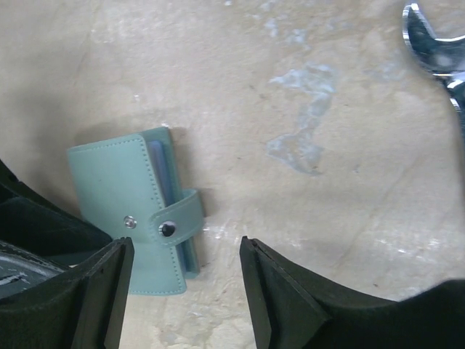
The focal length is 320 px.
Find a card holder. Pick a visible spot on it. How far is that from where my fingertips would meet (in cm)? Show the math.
Where the fingertips would meet: pixel (185, 256), depth ≈ 14.6 cm
Card holder: pixel (124, 207), depth ≈ 19.6 cm
Ahead = object depth - fingertip depth = 19.6 - 14.6 = 5.0 cm
Right of the fingertips ≈ -3.9 cm
Down from the fingertips ≈ -1.8 cm
Distance = √(ahead² + right² + down²) = √(5.0² + (-3.9)² + (-1.8)²) = 6.6 cm
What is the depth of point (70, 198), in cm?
24.5
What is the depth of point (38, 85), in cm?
23.5
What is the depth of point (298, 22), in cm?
16.3
